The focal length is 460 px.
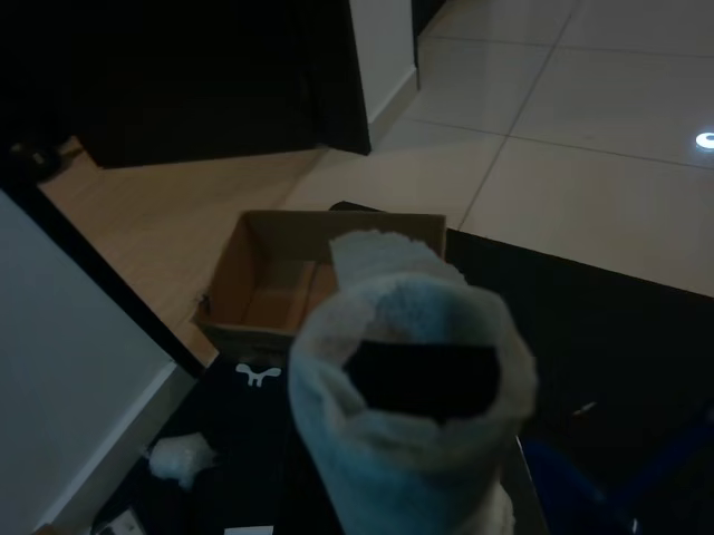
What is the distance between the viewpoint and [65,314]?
0.636 meters

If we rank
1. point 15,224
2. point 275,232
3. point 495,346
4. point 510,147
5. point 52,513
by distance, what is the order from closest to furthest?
point 495,346 → point 15,224 → point 52,513 → point 275,232 → point 510,147

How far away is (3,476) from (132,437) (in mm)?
201

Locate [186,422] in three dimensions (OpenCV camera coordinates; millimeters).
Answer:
(-335, 307, 866)

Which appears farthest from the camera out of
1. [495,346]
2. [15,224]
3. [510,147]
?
[510,147]

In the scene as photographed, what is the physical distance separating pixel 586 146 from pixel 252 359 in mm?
1115

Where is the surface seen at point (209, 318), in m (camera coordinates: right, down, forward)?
(-0.283, 0.102, 0.843)

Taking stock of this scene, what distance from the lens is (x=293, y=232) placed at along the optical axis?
102.8 centimetres

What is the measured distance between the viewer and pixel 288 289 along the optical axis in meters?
1.058

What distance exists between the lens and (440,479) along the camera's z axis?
0.359 ft

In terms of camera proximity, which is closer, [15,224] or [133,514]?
[15,224]

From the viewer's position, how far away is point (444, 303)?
0.326 ft

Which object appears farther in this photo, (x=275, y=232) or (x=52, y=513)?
(x=275, y=232)

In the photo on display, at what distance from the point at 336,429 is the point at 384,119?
1.508m

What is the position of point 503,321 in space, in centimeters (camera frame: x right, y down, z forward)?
(3.1, 1.3, 9.9)

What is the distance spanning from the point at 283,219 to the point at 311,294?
18.3cm

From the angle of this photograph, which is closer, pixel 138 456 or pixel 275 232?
pixel 138 456

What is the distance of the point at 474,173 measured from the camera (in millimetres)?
1333

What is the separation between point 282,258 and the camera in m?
1.115

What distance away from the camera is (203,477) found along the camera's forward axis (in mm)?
787

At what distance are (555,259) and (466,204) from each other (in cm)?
32.7

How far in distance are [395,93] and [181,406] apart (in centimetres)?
118.4

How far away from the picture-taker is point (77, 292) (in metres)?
0.643
